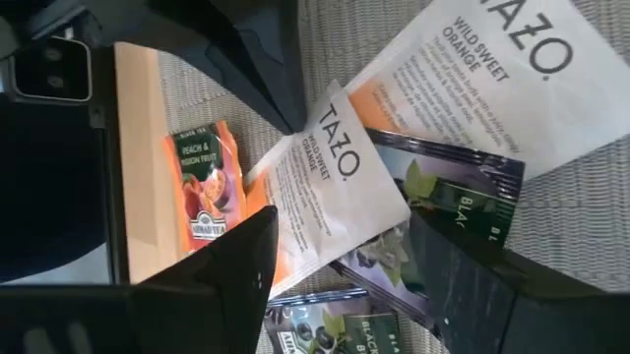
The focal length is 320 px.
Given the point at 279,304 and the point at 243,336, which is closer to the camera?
the point at 243,336

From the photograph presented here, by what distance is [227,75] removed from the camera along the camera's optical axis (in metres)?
0.12

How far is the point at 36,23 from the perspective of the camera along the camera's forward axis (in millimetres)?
109

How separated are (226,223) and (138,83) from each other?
13.1 cm

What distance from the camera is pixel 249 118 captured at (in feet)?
0.52

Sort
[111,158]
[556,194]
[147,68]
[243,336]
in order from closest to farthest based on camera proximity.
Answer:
[243,336], [556,194], [147,68], [111,158]

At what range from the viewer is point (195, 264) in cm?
6.7

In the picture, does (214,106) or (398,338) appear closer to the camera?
(398,338)

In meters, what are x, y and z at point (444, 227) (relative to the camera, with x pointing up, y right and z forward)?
(-0.014, 0.036, 0.089)

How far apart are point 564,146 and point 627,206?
0.074 feet

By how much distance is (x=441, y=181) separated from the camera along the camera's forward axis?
0.10 m

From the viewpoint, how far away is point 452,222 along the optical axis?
93mm

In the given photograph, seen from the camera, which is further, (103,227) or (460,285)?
(103,227)

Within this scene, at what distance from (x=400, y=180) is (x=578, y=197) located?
51 millimetres

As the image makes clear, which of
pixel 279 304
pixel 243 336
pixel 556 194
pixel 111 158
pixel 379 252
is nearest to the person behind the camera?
pixel 243 336

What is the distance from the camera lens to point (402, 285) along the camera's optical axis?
11.5 cm

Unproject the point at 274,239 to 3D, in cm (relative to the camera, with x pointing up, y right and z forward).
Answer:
(-1.9, -1.2, 9.5)

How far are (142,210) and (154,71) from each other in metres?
0.10

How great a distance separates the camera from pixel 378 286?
4.76 inches

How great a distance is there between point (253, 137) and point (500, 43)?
10.7 centimetres

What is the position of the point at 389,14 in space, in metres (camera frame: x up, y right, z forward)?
(0.060, 0.028, 0.117)

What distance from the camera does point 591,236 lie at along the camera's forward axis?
0.09m

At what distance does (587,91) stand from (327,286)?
11.3 cm
